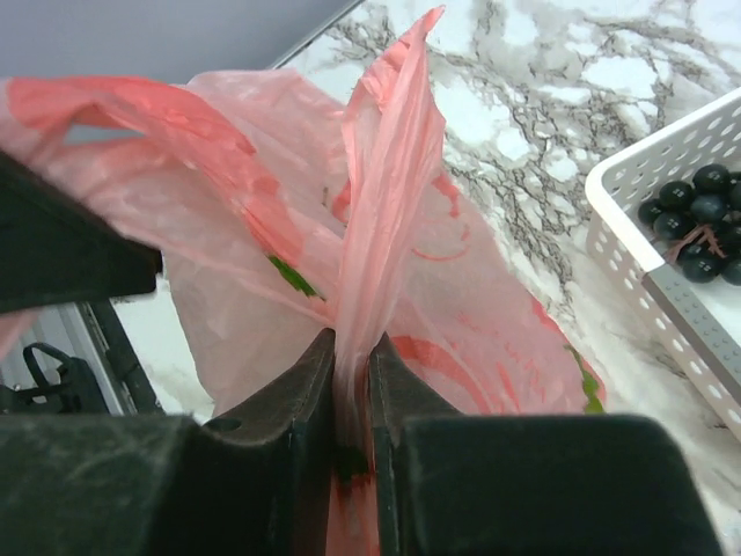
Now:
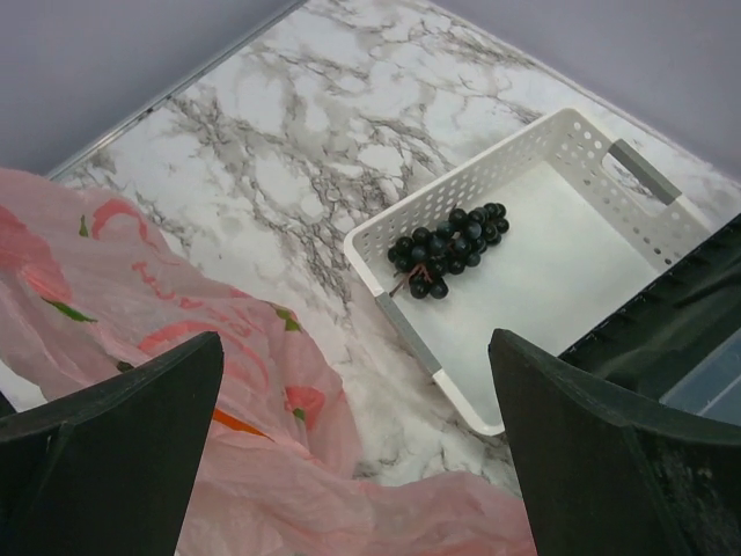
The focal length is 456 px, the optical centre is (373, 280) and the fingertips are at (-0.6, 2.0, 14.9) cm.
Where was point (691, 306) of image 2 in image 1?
out of view
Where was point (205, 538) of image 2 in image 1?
out of view
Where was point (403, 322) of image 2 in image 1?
[706, 316]
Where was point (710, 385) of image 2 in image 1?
out of view
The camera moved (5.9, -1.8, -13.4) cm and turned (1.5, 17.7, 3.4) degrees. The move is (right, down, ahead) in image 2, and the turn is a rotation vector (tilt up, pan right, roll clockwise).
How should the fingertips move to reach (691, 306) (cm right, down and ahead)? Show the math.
Same point in image 1: out of view, so can't triangulate
Estimated depth ~ 29.7 cm
Right of the camera ~ 21.0 cm
Down from the camera ~ 1.7 cm
From the fingertips = (right, down, depth) - fingertips = (21.0, 1.7, 29.7) - (-0.6, 2.0, 14.9) = (21.6, -0.3, 14.8) cm
Between the fingers? no
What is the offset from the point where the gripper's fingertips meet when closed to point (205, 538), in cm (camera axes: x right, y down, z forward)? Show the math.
Same point in image 1: out of view, so can't triangulate
Estimated depth ~ 31.4 cm
Right of the camera ~ -11.7 cm
Down from the camera ~ 18.0 cm
From the fingertips = (right, down, depth) - fingertips = (-11.7, 18.0, 31.4) - (-0.6, 2.0, 14.9) = (-11.1, 16.0, 16.5) cm
Between the fingers? no
